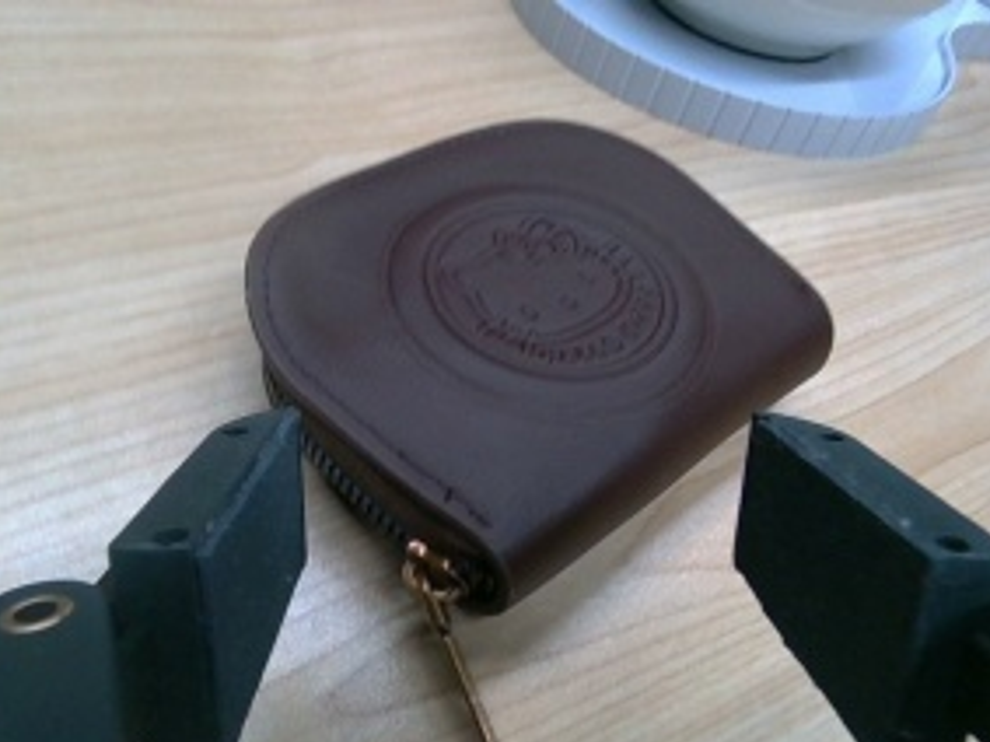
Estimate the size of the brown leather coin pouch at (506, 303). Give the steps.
True span ≈ 8.3 cm
Edge pixels: (395, 161), (656, 494)
Span in pixels = √((656 - 395)² + (494 - 161)²) = 423 px
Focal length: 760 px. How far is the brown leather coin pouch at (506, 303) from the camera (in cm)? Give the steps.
Depth = focal length · true span / span in pixels = 760 · 8.3 / 423 = 14.9 cm
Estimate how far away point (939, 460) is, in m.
0.175
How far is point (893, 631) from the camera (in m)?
0.072
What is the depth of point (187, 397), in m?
0.148
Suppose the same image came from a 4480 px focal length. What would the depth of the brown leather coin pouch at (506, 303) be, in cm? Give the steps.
Depth = focal length · true span / span in pixels = 4480 · 8.3 / 423 = 87.9 cm
